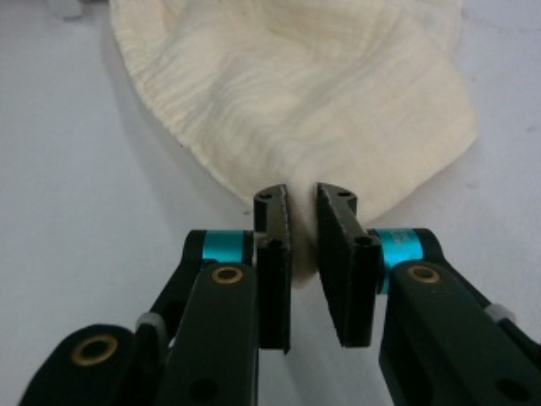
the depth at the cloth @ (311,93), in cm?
15.6 cm.
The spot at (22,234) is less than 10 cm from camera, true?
No.
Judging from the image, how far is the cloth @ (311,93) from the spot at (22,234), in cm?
13.7 cm.
